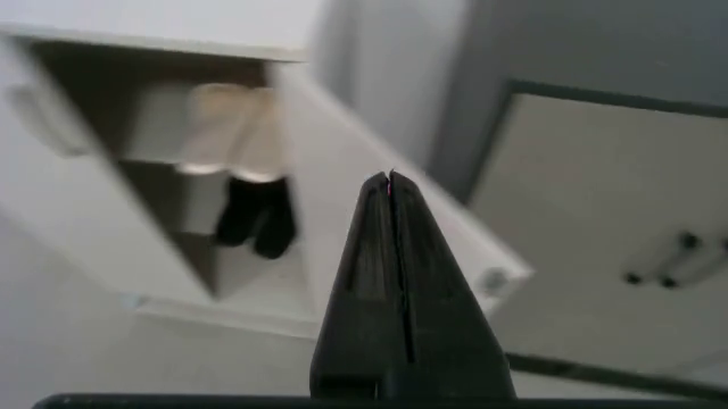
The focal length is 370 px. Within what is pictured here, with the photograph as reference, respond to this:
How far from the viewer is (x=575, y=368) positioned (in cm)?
88.9

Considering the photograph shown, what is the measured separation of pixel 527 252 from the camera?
523mm

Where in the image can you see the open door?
[340, 170]
